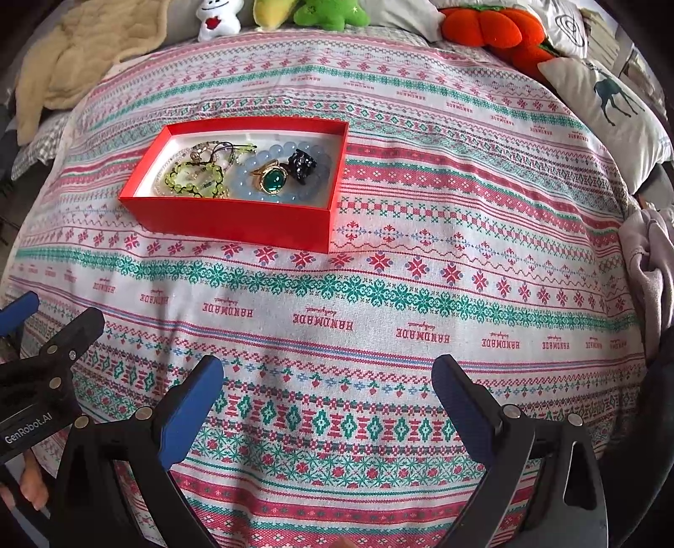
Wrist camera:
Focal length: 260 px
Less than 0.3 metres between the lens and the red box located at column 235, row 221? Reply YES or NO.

YES

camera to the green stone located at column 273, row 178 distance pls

0.168 metres

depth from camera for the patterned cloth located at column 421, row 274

0.184 metres

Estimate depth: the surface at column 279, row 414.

0.153 metres

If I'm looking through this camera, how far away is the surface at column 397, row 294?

0.182 metres

